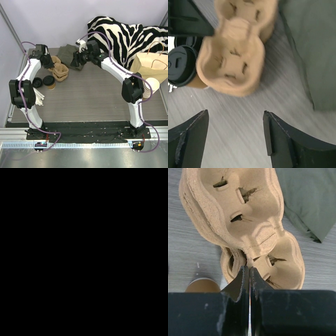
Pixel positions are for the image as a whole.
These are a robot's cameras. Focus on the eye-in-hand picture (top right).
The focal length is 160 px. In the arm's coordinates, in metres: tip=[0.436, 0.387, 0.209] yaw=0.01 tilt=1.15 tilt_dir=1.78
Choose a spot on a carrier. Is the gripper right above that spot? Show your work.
Carrier: pixel (232, 66)
Where the gripper would land: (274, 125)
Offset right in the image ~ -0.061 m
Offset up in the image ~ 0.107 m
Image right, in the arm's axes = (cos(yaw), sin(yaw)) = (cos(0.01), sin(0.01)) = (1.000, 0.010)
Image up, in the arm's axes = (-sin(yaw), cos(yaw)) = (-0.010, 1.000)
Move = offset right * image right + offset up * image up = -0.061 * (1.000, 0.010) + 0.107 * (-0.010, 1.000) = (-0.062, 0.106) m
New position = tip + move = (0.436, 0.387) + (-0.062, 0.106) = (0.374, 0.493) m
Distance to move = sqrt((-0.062)**2 + 0.106**2) = 0.123 m
Lined up (within 0.02 m)? 0.123 >= 0.02, so no
